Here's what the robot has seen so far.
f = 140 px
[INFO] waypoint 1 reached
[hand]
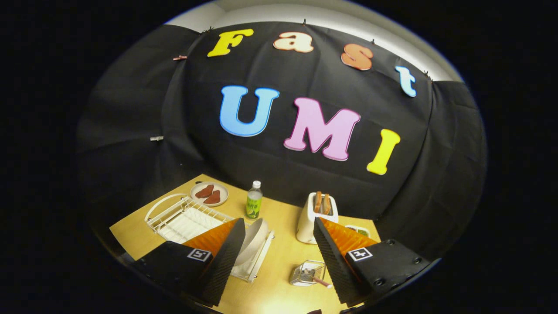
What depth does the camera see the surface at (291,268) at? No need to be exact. 35 centimetres.
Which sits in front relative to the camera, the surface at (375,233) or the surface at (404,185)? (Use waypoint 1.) The surface at (375,233).
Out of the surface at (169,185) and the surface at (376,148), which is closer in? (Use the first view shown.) The surface at (376,148).
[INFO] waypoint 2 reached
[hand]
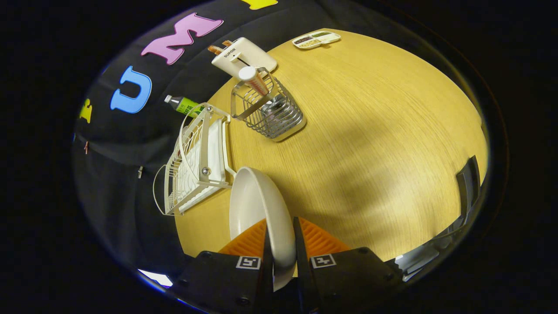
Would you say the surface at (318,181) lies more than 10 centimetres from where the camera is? Yes.
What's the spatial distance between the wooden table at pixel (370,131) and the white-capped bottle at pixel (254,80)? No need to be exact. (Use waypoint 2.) 16 centimetres.
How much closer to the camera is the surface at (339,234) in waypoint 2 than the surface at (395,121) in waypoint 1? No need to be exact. 48 centimetres.
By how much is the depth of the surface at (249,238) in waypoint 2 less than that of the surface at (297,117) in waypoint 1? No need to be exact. 59 centimetres.
